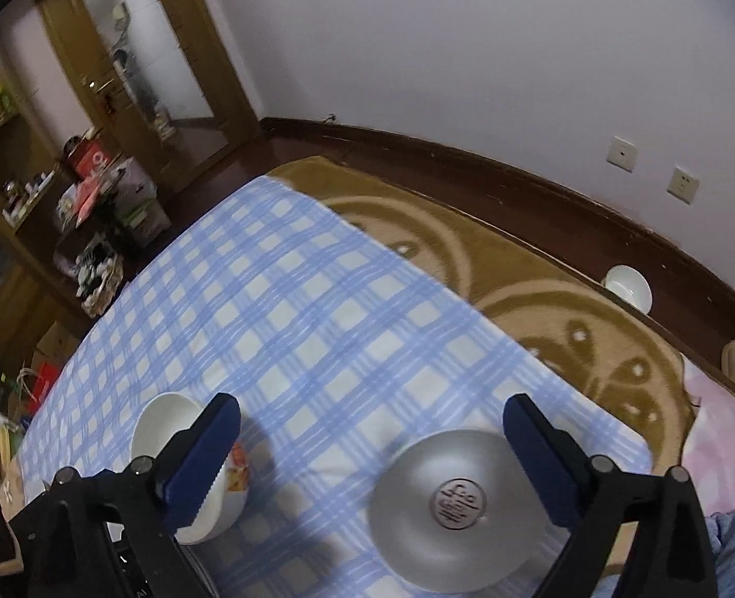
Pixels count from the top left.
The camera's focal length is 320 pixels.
Operator: How far is the point at <345, 128> located from the point at <503, 89> (mm)? No need to be exact.
Robot: 893 millimetres
Operator: At what distance from the camera does the silver bowl seen at <452, 511> appear (mm)? No need to be exact.
Robot: 195 millimetres
Operator: what is distance of the point at <345, 128> to the camera
(in mm) No need to be exact.
Robot: 1450 millimetres
Operator: Depth to the point at <236, 268>, please. (in mm) No need to be exact.
Robot: 403 millimetres
